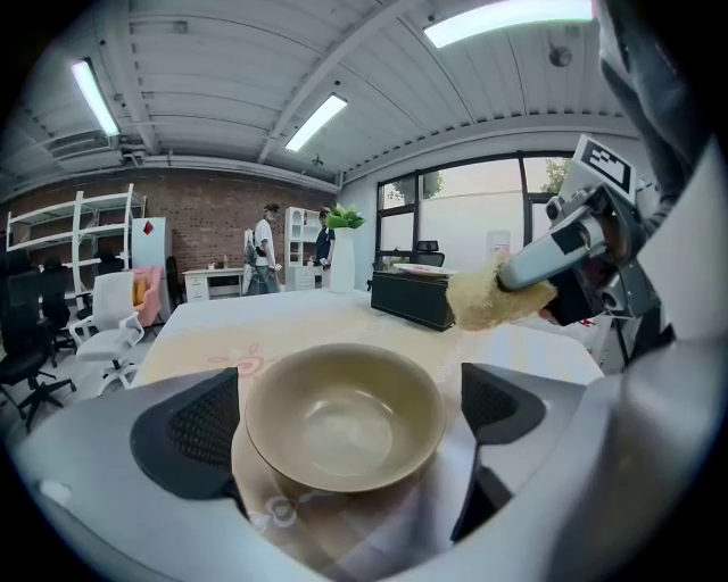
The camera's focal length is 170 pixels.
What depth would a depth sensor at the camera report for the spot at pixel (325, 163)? The camera is 3.04 metres from the spot at pixel (325, 163).
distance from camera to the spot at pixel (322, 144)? Depth: 2.42 metres.
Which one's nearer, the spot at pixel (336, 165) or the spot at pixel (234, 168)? The spot at pixel (234, 168), by the look of it.
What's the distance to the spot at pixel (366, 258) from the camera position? The spot at pixel (366, 258) sits about 3.66 metres away.
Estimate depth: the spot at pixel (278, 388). That's 0.10 metres.
